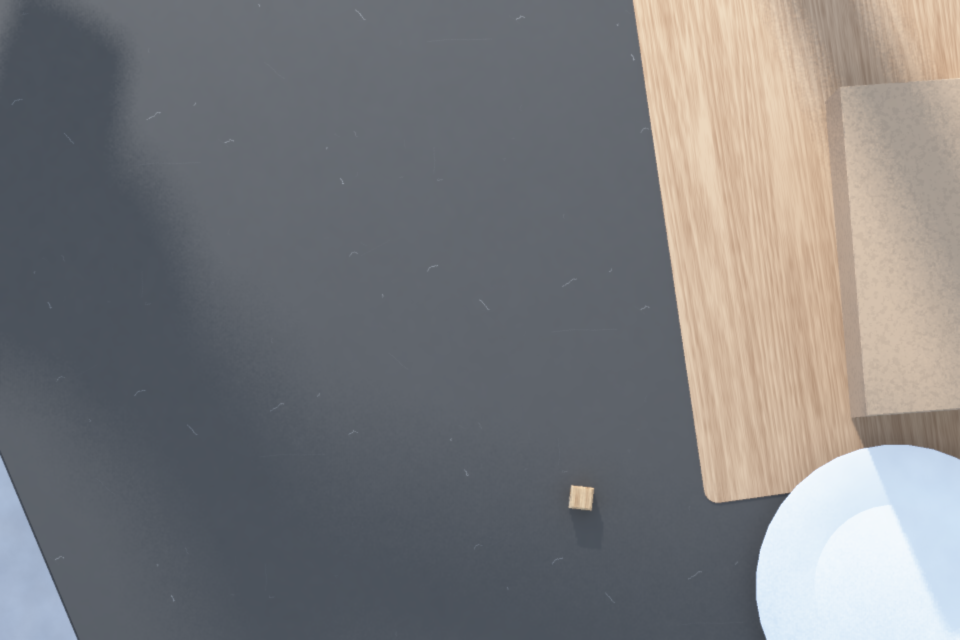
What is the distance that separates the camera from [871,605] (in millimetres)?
2225

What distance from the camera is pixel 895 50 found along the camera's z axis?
7.384ft

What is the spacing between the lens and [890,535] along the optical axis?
2.228 m

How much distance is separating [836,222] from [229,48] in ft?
1.639

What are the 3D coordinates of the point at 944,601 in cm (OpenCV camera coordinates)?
(36.5, 22.1, 222.5)

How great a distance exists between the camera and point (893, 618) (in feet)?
7.298

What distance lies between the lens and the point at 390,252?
88.31 inches

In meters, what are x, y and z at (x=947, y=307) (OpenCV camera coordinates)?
(0.354, -0.009, 2.148)

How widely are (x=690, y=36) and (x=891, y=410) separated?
0.344m

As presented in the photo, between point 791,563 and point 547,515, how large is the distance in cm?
19.5

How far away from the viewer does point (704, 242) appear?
2.243 metres

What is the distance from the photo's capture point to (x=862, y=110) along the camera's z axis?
215.5 cm

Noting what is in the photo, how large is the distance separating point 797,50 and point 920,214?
186mm

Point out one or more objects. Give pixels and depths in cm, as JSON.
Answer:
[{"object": "block", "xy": [581, 497], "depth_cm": 221.6}]

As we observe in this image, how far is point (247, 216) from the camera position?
2.244 metres
